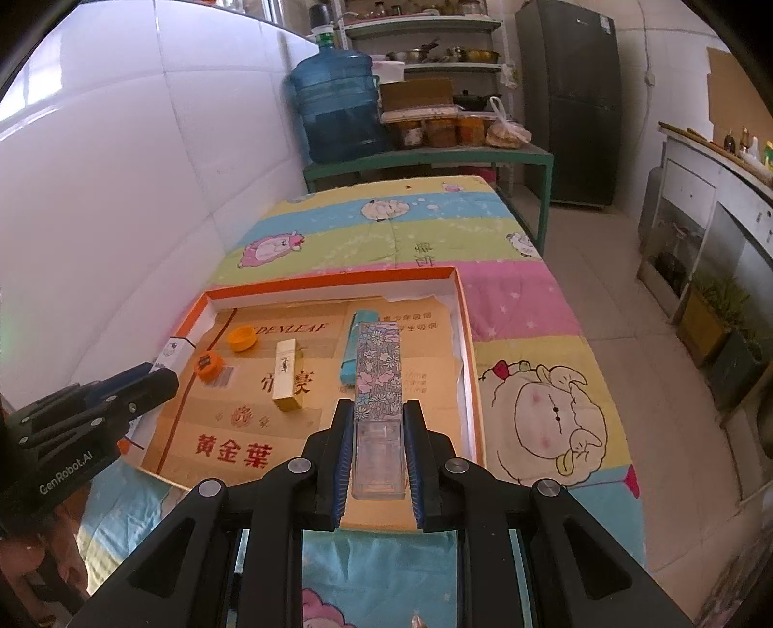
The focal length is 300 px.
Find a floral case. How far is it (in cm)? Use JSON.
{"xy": [379, 386], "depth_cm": 12.1}
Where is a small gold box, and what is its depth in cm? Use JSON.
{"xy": [288, 374], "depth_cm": 22.4}
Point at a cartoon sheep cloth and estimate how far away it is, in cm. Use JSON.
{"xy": [386, 226], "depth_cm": 43.8}
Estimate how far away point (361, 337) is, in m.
0.138
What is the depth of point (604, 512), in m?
0.126
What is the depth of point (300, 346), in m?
0.271
